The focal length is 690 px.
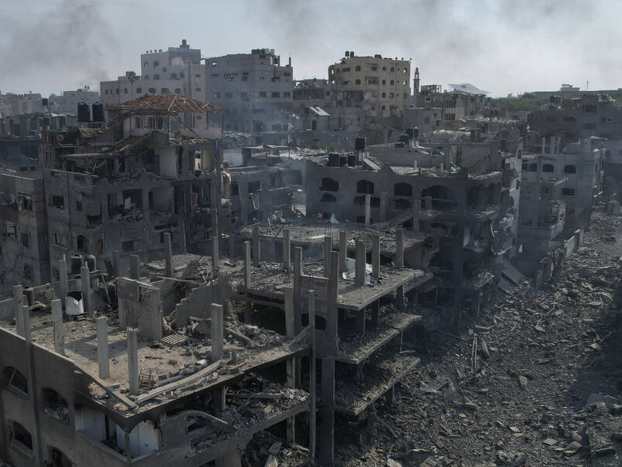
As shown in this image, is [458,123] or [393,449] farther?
[458,123]

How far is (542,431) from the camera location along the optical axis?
27717 mm

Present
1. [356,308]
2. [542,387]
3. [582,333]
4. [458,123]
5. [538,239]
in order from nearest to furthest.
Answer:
[356,308], [542,387], [582,333], [538,239], [458,123]

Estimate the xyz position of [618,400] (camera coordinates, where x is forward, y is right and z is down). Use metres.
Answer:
(29.59, 13.61, 7.37)

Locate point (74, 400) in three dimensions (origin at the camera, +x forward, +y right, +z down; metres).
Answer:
(19.55, -6.62, 4.70)

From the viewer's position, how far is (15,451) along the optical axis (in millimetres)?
23241

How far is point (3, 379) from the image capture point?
23149 millimetres

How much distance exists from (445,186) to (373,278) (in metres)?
14.9

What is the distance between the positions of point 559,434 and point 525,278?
69.8 feet

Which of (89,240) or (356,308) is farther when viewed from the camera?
(89,240)

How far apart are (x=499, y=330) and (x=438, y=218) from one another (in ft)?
24.4

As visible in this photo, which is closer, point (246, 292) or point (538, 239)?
point (246, 292)

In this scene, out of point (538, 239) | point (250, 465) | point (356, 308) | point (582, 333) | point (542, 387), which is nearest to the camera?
point (250, 465)

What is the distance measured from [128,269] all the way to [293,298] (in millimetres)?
10755

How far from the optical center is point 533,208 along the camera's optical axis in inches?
2011

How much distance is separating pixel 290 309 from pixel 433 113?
2294 inches

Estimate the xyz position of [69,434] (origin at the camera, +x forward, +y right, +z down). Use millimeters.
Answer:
(20248, -6991, 5830)

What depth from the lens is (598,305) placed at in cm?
4114

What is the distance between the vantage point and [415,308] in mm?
36304

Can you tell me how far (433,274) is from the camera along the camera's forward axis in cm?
4039

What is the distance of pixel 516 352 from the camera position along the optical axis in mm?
35959

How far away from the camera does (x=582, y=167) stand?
5866cm

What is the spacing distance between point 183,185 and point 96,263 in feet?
31.4
